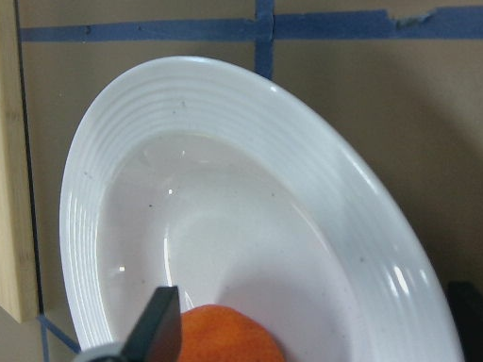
Q: In the eye-in-hand camera, how far vertically is the plate @ column 208, row 185 from the gripper's approach line? [centimetres] No need to be exact.
A: 3 centimetres up
Q: Say the depth of the plate @ column 208, row 185. [centimetres] No need to be exact.
A: 20 centimetres
Q: Exercise: find the lateral displacement from the fingertips to the orange @ column 218, row 334. [centimetres] No need to be exact.
A: 4 centimetres left
Q: Give me the side offset to the plate @ column 208, row 185, measured from the fingertips. [centimetres] No need to be exact.
A: 4 centimetres left
Q: In the wrist-mounted camera's frame, is an up or a down shift needed to point at the orange @ column 218, row 334?
A: down
